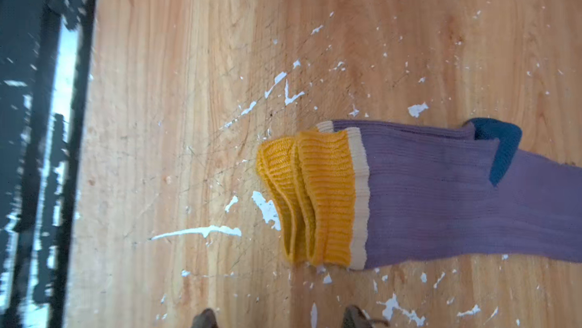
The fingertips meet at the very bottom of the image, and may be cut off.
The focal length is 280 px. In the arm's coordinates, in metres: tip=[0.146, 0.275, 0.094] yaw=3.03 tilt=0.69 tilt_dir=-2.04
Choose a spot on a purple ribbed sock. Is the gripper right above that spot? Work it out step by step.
Purple ribbed sock: pixel (462, 194)
Going straight down, the gripper lands at: (244, 277)
Error right in the image ≈ 0.166 m
Error up in the image ≈ 0.049 m
Image right, in the arm's axes = (cos(yaw), sin(yaw)) = (cos(3.03), sin(3.03)) = (-0.994, 0.111)
Image up, in the arm's axes = (-sin(yaw), cos(yaw)) = (-0.111, -0.994)
Move = error right · image right + error up · image up = 0.166 · (-0.994, 0.111) + 0.049 · (-0.111, -0.994) = (-0.170, -0.030) m
Goal = tip + move = (0.146, 0.275) + (-0.170, -0.030) = (-0.024, 0.245) m
Length of the move = √((-0.170)² + (-0.030)²) = 0.173 m
Lined up (within 0.02 m)? 0.173 ≥ 0.02, so no
